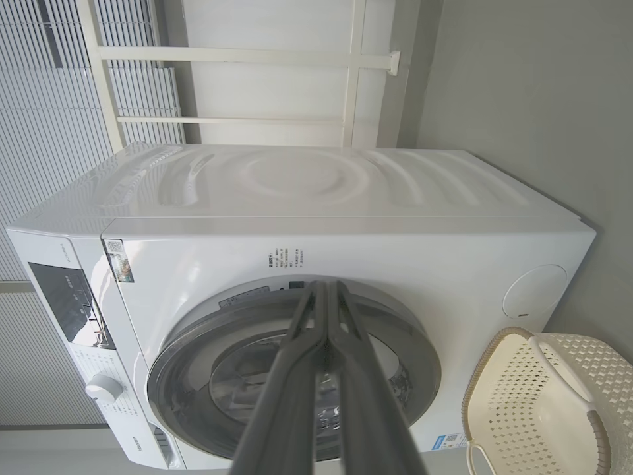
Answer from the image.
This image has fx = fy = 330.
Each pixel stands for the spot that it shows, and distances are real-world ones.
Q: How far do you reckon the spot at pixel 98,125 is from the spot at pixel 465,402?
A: 161.7 centimeters
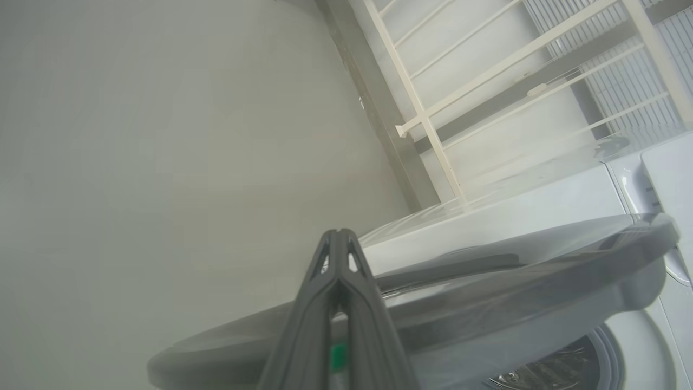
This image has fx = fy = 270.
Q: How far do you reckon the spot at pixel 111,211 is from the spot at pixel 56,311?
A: 20.4 centimeters
